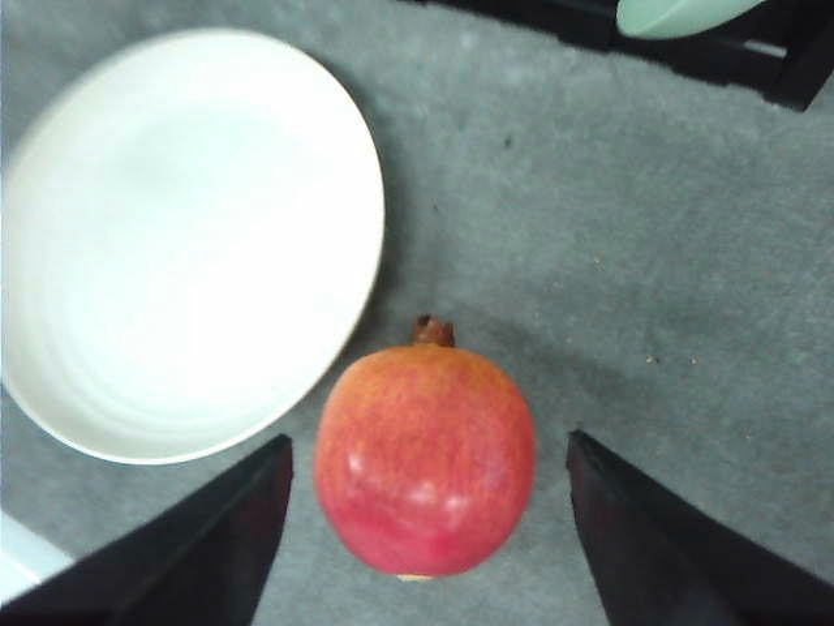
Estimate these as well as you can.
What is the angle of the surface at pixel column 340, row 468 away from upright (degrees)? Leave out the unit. 61
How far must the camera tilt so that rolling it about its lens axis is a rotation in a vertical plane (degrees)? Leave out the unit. 72
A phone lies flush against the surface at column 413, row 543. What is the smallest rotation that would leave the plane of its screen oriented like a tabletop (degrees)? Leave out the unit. 37
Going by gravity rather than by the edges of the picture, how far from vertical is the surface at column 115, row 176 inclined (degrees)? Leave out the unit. 73
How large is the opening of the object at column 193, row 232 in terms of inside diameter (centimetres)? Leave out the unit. 19
